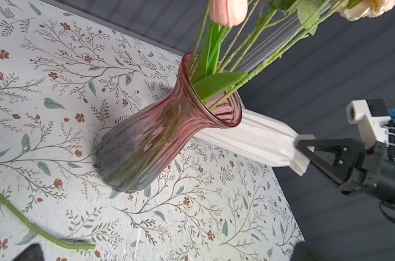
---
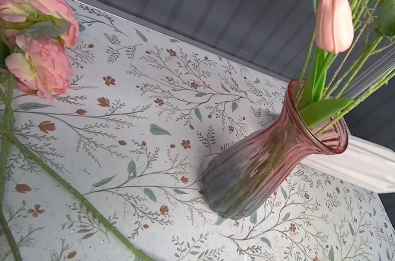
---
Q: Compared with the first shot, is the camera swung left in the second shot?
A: yes
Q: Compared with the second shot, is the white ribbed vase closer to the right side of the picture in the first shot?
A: no
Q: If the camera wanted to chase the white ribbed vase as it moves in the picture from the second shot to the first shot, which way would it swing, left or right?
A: left
